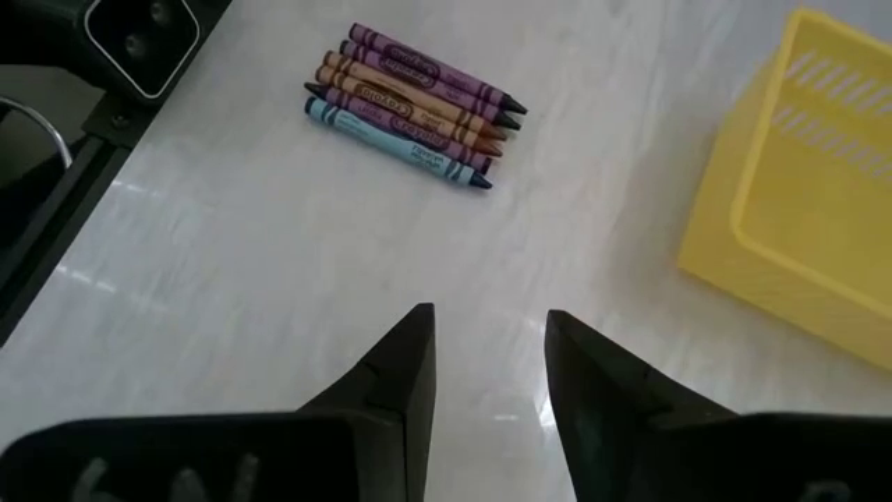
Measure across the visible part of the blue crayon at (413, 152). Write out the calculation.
Actual size ~ 9.0 cm
Edges: (305, 104), (489, 187)
Apparent size = sqrt((489 - 305)**2 + (187 - 104)**2) = 202 px
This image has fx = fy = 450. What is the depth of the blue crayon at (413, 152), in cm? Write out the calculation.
Distance from the camera = focal length * actual size / apparent size = 450 * 9.0 / 202 = 20.0 cm
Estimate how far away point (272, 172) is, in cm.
19.8
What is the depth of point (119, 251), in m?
0.181
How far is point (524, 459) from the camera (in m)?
0.178
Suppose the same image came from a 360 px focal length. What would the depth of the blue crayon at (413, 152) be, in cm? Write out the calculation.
Distance from the camera = focal length * actual size / apparent size = 360 * 9.0 / 202 = 16.0 cm
